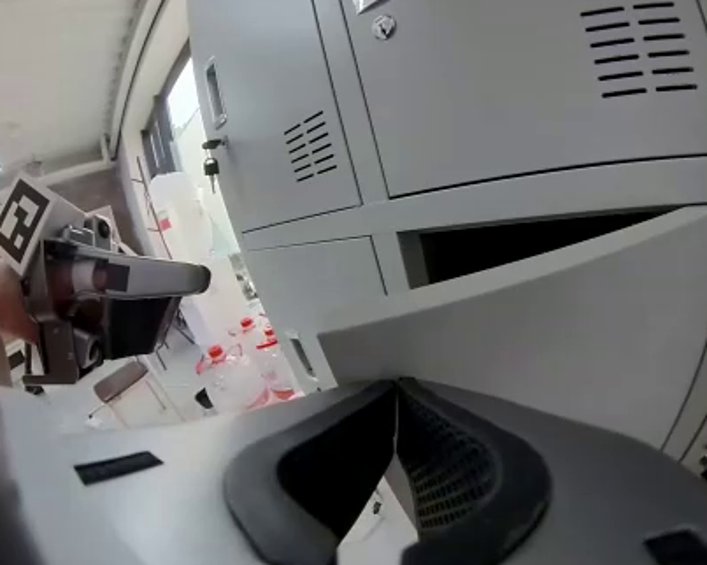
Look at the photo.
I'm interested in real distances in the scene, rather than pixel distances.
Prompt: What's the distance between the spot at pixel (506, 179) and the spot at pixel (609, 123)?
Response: 3.1 inches

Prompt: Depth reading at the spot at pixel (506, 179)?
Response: 6.1 inches

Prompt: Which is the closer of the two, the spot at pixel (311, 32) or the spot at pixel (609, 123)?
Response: the spot at pixel (609, 123)

